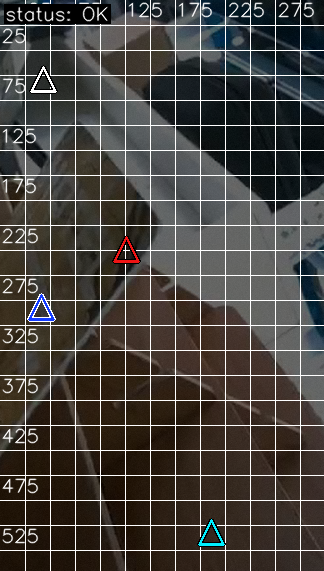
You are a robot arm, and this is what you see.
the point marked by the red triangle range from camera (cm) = 8
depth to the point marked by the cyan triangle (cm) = 17
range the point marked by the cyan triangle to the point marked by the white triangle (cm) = 116
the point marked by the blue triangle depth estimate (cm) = 9
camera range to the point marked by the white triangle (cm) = 117
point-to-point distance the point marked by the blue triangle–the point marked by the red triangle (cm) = 2
